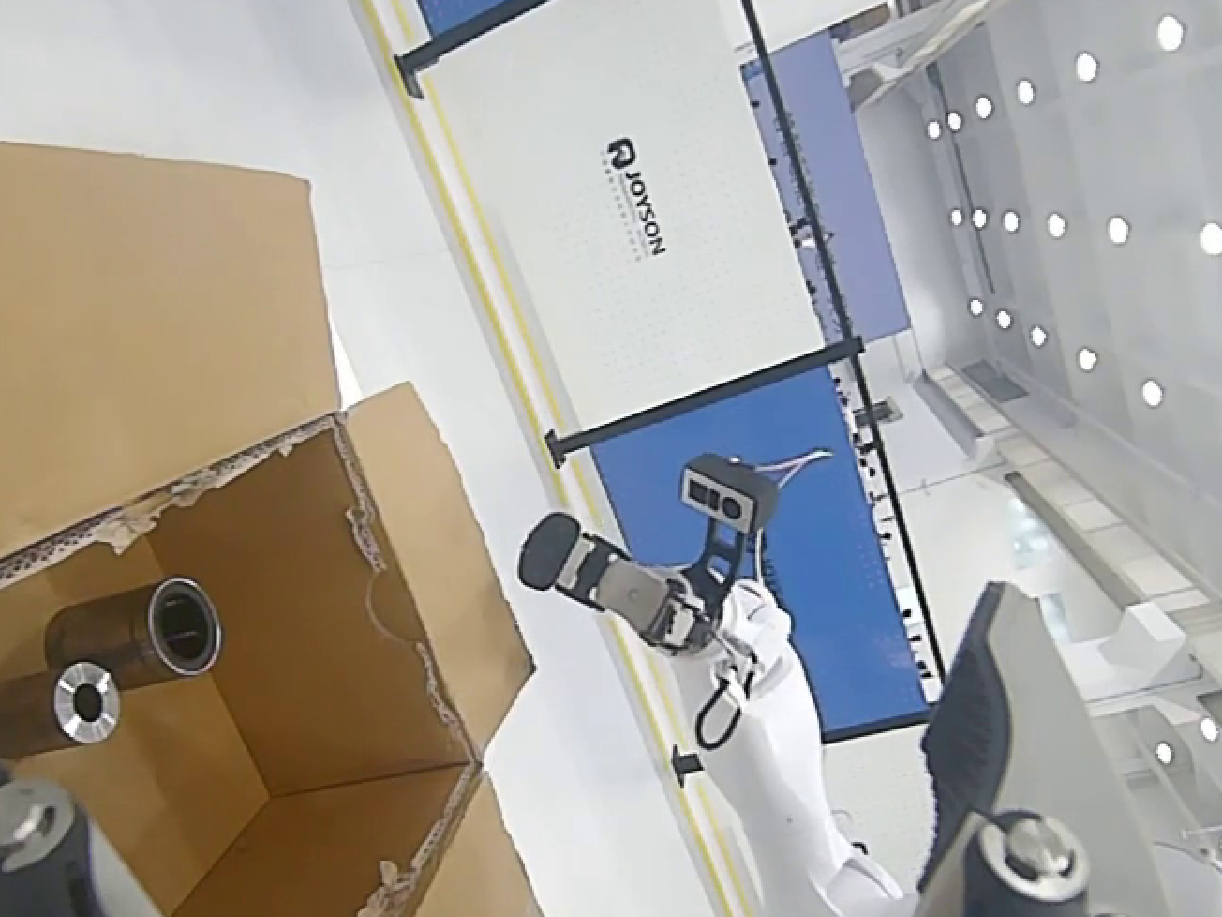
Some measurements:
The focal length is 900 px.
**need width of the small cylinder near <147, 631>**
4.8 centimetres.

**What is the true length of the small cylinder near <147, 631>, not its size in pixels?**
8.5 centimetres.

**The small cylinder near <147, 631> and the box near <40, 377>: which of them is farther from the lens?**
The small cylinder.

